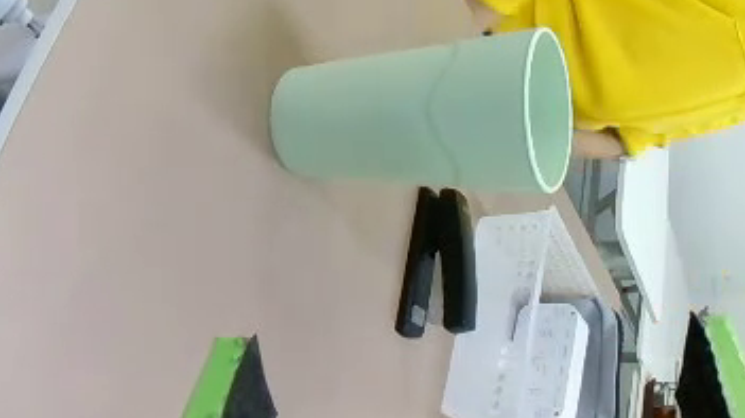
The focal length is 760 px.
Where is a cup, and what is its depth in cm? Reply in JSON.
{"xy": [417, 115], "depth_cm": 39.3}
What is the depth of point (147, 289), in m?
0.35
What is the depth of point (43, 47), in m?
0.30
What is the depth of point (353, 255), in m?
0.52
